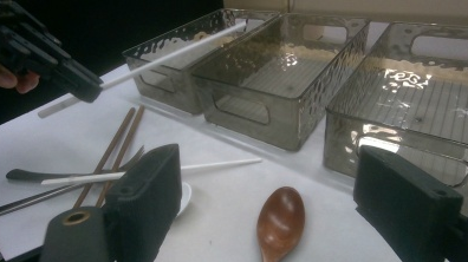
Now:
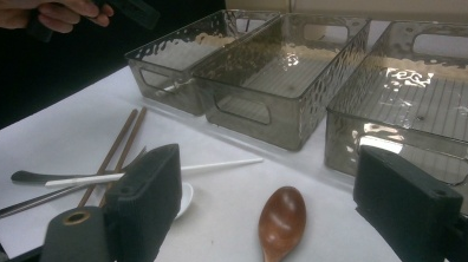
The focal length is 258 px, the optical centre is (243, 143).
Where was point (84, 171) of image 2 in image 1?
[81, 170]
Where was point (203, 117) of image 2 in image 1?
[202, 116]
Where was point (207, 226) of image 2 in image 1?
[205, 226]
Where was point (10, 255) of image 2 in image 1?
[5, 255]
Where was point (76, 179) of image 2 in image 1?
[72, 178]
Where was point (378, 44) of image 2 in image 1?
[377, 45]
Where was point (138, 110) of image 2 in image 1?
[136, 109]
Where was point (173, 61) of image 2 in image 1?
[171, 60]
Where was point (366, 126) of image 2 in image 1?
[366, 127]
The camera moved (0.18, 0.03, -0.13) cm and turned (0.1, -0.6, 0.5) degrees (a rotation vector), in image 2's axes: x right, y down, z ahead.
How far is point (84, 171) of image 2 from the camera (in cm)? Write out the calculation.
Match in image 1: (81, 170)
Lens distortion: small
Corrected for the turn = (81, 170) rotated by (-0.1, 0.6, -0.5) degrees = (85, 172)
Shift in x = 85 - 84 = 1 px, too small to triangulate
Depth ≈ 33.7 cm
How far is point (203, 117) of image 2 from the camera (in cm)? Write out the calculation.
Match in image 1: (202, 116)
Lens distortion: small
Corrected for the turn = (202, 116) rotated by (-0.1, 0.6, -0.5) degrees = (205, 117)
Shift in x = 205 - 203 = 2 px, too small to triangulate
Depth ≈ 39.0 cm
